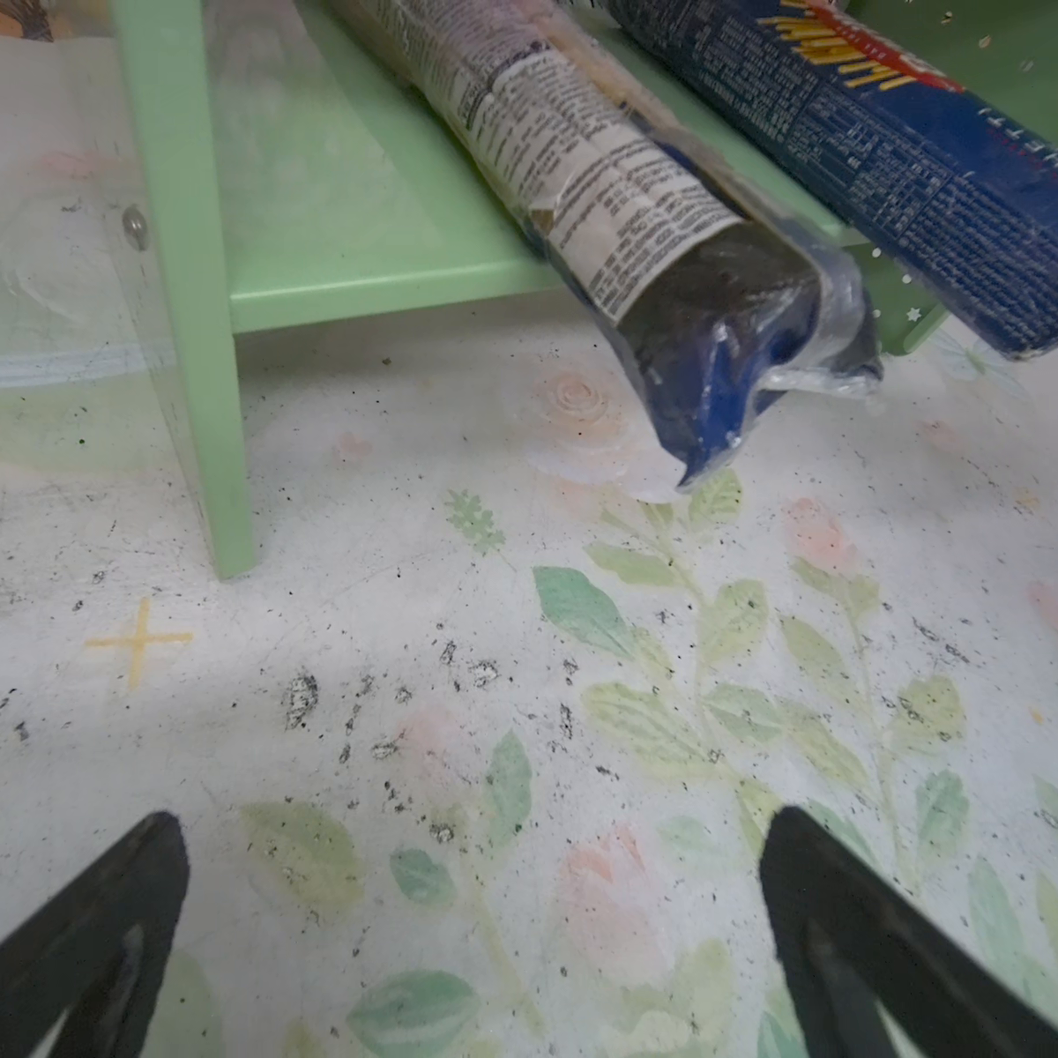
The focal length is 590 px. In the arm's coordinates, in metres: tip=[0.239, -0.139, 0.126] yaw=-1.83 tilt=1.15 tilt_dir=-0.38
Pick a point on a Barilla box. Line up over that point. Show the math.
Barilla box: at (1037, 251)
Going straight down, the gripper lands at: (379, 930)
Offset right in the image ≈ 0.192 m
Offset up in the image ≈ 0.171 m
Image right, in the arm's axes = (cos(yaw), sin(yaw)) = (cos(-1.83), sin(-1.83)) = (-0.256, -0.967)
Image up, in the arm's axes = (-sin(yaw), cos(yaw)) = (0.967, -0.256)
Move = offset right · image right + offset up · image up = 0.192 · (-0.256, -0.967) + 0.171 · (0.967, -0.256) = (0.116, -0.229) m
Target = tip + move = (0.239, -0.139) + (0.116, -0.229) = (0.355, -0.368) m
Length of the move = √(0.116² + (-0.229)²) = 0.257 m
Lined up already (within 0.02 m)? 0.257 ≥ 0.02, so no
